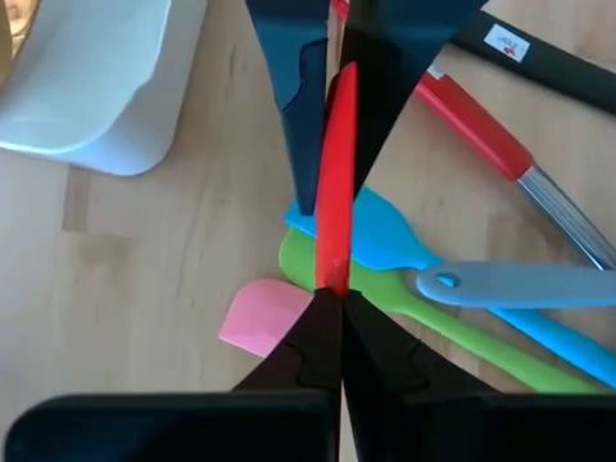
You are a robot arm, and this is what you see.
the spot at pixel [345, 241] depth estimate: 10.6 centimeters
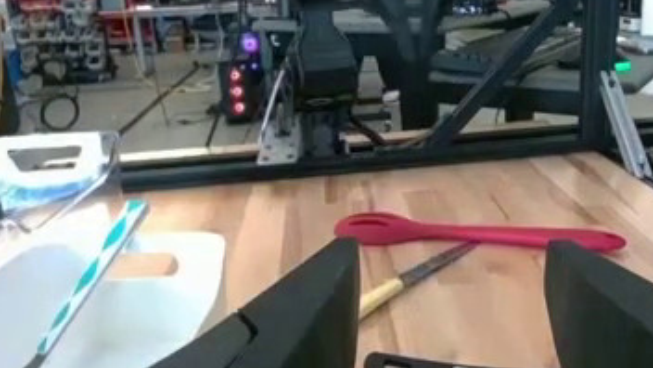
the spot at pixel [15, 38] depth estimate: 397.1 centimeters
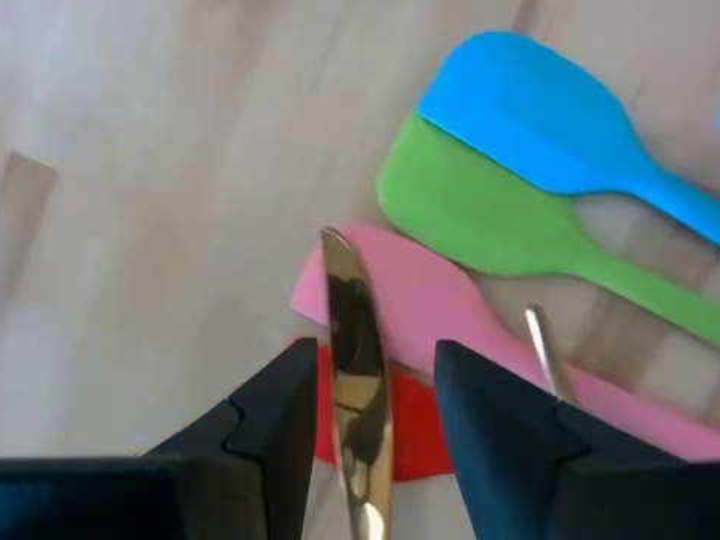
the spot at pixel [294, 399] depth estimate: 7.6 centimeters
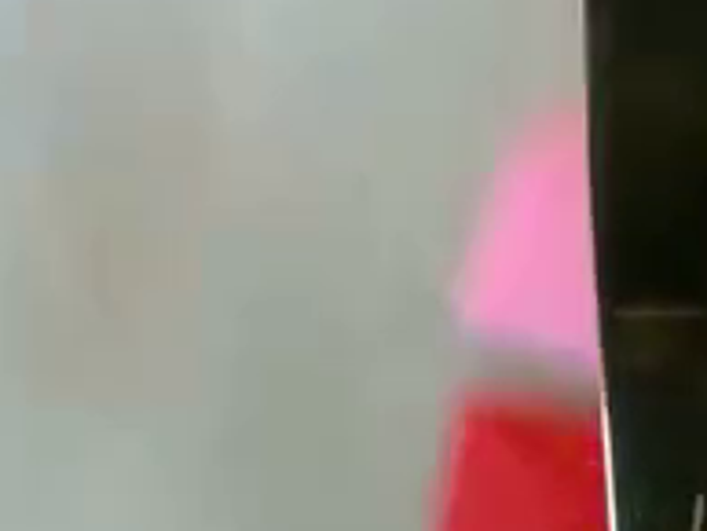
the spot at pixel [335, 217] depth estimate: 17.5 centimeters
